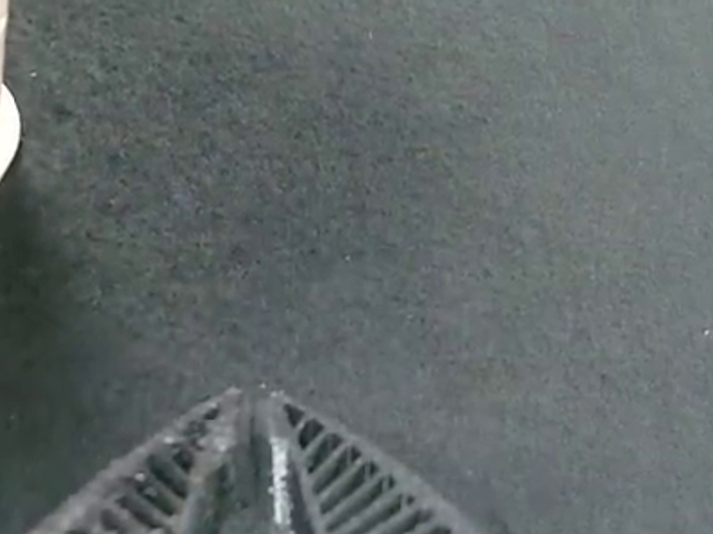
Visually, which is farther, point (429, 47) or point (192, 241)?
point (429, 47)

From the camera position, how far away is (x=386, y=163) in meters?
0.26

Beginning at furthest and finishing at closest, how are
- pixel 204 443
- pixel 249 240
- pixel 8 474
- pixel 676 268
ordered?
pixel 676 268 > pixel 249 240 > pixel 8 474 > pixel 204 443

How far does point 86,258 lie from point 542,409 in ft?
0.46

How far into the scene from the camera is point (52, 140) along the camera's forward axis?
226 mm

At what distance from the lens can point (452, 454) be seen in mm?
227

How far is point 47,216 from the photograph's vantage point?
0.22m

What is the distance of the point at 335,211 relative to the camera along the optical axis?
0.815ft

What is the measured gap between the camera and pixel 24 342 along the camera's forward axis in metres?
0.20

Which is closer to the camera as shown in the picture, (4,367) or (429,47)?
(4,367)

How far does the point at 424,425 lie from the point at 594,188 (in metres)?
0.12

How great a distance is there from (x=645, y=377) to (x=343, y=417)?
107mm

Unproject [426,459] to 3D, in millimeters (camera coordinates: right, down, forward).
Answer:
(20, 54, 223)

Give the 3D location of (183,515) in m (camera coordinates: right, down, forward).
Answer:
(-0.023, 0.033, 0.105)

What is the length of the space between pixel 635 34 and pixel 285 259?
0.625 feet

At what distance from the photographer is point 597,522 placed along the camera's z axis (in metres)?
0.23

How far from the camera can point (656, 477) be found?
247mm

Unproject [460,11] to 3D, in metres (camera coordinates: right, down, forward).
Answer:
(0.038, -0.094, 0.304)

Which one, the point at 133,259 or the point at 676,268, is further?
the point at 676,268

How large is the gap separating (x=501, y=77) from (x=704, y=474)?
0.15m

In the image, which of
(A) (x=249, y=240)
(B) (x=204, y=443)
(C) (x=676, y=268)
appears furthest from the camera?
(C) (x=676, y=268)

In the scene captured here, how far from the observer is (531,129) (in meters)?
0.29

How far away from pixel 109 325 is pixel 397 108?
0.12 m
